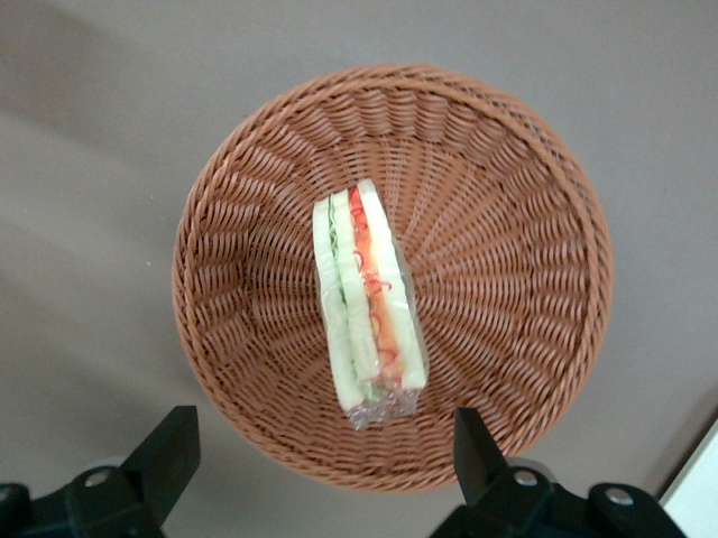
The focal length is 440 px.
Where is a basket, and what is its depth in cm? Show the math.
Location: (515, 225)
Opposite edges: (191, 365), (591, 189)
Apparent size = √((591 - 191)² + (365 - 189)²) = 437 px
Real size ≈ 29.0 cm
Distance from the camera = focal length · real size / apparent size = 440 · 29.0 / 437 = 29.2 cm
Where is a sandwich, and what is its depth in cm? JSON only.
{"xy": [368, 303], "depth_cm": 24.3}
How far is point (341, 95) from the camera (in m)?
0.27
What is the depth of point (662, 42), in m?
0.31
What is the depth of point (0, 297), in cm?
35.5
